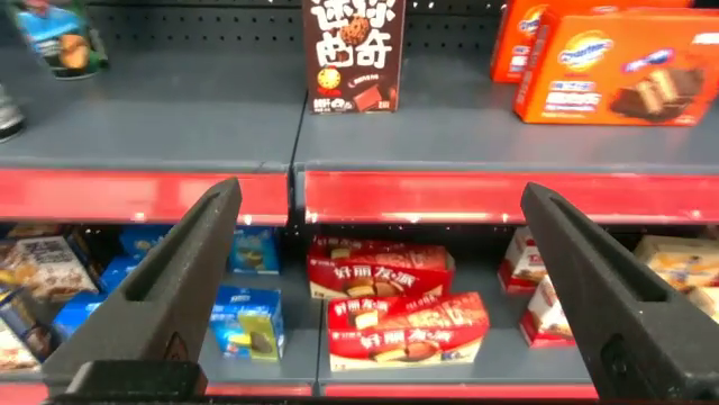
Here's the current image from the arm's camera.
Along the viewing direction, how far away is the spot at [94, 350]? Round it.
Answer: It's 6 centimeters away.
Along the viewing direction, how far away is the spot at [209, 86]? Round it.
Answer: It's 40 centimeters away.
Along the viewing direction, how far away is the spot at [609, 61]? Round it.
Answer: It's 31 centimeters away.
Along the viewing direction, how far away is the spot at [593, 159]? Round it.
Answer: It's 30 centimeters away.
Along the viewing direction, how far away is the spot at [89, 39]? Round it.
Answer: It's 40 centimeters away.
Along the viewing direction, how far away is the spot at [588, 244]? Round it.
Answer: It's 9 centimeters away.
